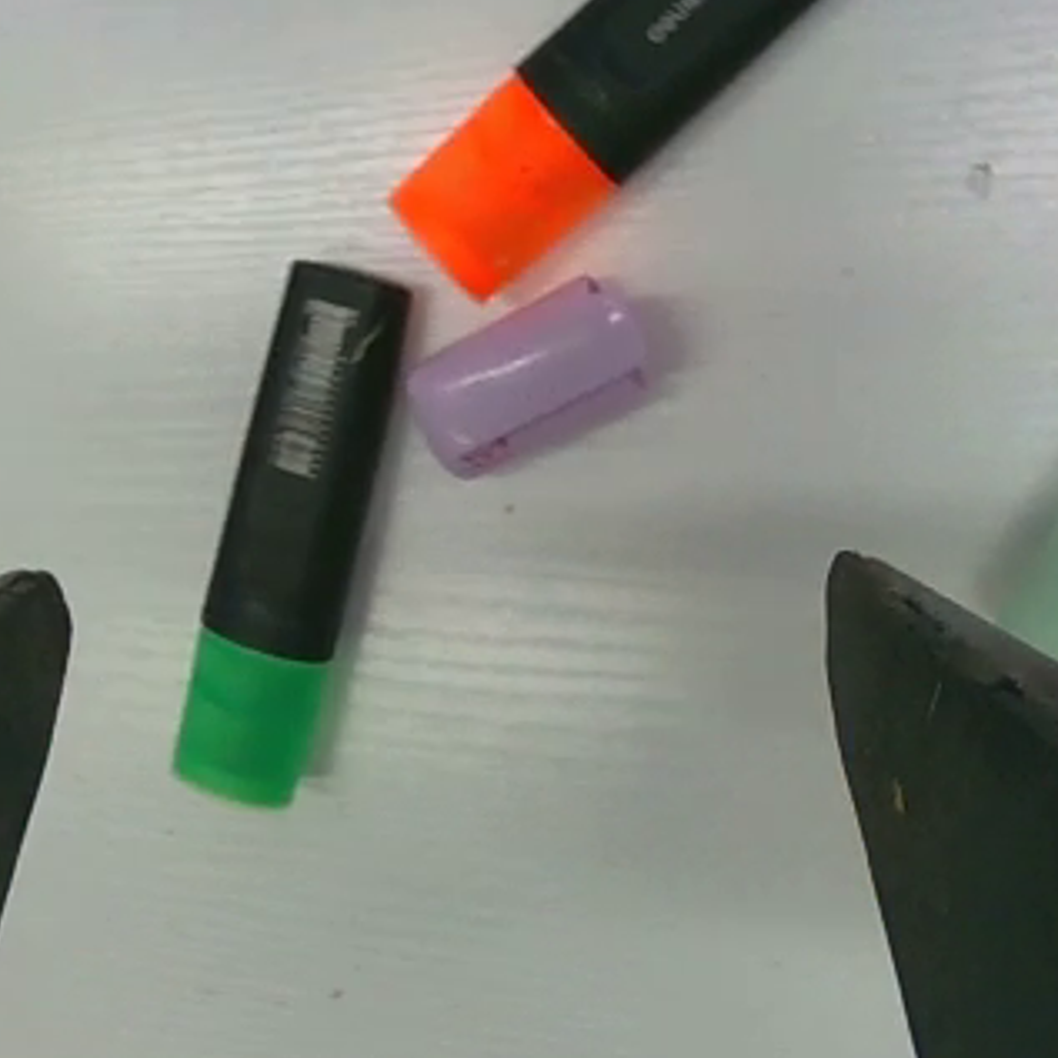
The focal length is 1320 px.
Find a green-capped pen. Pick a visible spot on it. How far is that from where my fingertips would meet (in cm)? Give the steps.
Where the fingertips would meet: at (439, 593), depth ≈ 14.9 cm
Green-capped pen: at (275, 532), depth ≈ 24.5 cm
Forward = object depth - fingertip depth = 24.5 - 14.9 = 9.6 cm
Right of the fingertips ≈ -3.4 cm
Down from the fingertips ≈ 0.1 cm
Straight-line distance = √(forward² + right² + down²) = √(9.6² + (-3.4)² + 0.1²) = 10.2 cm
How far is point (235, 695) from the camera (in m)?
0.250
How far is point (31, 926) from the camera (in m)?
0.289
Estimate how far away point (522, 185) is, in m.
0.223
